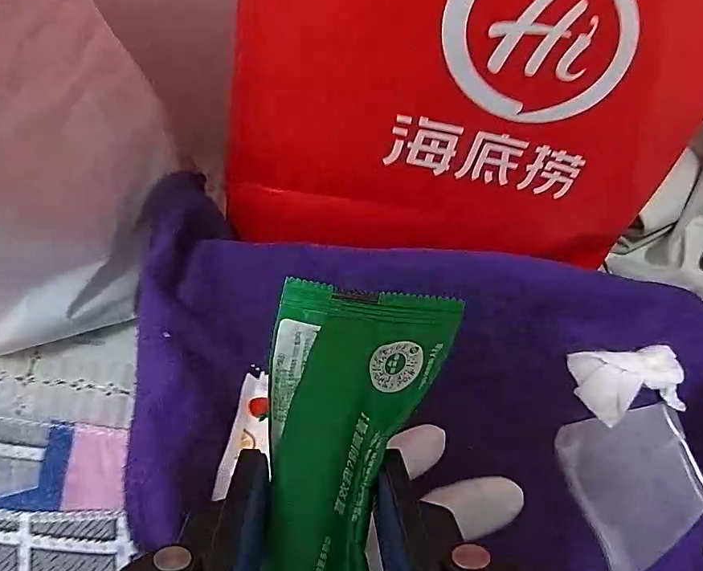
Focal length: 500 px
Query: Farther one, point (x=390, y=498) or point (x=157, y=109)?
Result: point (x=157, y=109)
Query: Of point (x=472, y=532) and point (x=378, y=148), is the latter farther from the camera?
Result: yes
Query: Point (x=320, y=302) and point (x=251, y=265): which of them is farther from the lens?
Result: point (x=251, y=265)
Query: What's the distance from my viewpoint to point (x=433, y=182)?
Result: approximately 22.0 centimetres
